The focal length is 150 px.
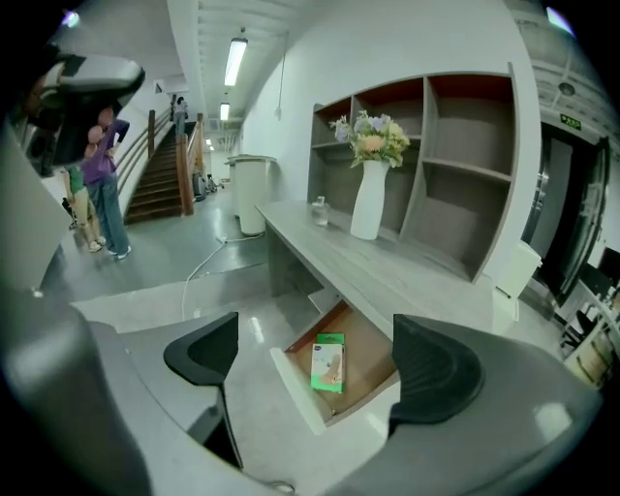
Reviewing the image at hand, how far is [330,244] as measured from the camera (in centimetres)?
39.8

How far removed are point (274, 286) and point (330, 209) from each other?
670 mm

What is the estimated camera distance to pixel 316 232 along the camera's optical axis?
462 millimetres

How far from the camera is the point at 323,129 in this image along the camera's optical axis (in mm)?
715

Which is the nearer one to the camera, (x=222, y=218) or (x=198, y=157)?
(x=222, y=218)

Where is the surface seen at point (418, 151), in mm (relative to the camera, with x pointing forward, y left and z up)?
(387, -377, 328)

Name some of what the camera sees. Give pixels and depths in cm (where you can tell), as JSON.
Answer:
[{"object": "drawer", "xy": [293, 380]}, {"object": "box", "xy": [328, 361], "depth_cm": 26.2}]

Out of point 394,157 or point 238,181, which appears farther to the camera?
point 238,181

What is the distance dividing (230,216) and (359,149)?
213.2 centimetres

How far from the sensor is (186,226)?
1.56 metres

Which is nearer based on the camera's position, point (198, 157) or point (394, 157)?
point (394, 157)

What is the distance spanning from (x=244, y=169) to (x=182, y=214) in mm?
1769

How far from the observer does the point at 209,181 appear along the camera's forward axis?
4.09m

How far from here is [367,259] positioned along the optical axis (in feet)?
1.11

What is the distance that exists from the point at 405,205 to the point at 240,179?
4.216 ft

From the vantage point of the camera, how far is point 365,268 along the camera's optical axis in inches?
11.93

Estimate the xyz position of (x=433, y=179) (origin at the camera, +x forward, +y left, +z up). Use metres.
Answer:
(0.382, -0.414, 0.223)

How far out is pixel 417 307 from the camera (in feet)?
0.67
